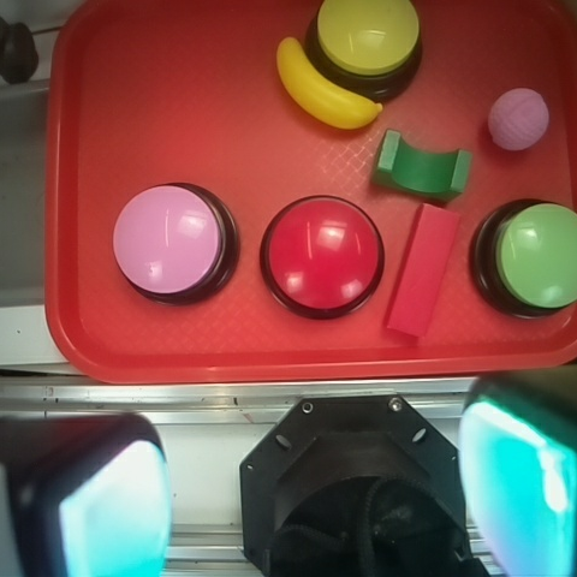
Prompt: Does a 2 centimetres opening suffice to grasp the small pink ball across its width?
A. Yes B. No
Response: B

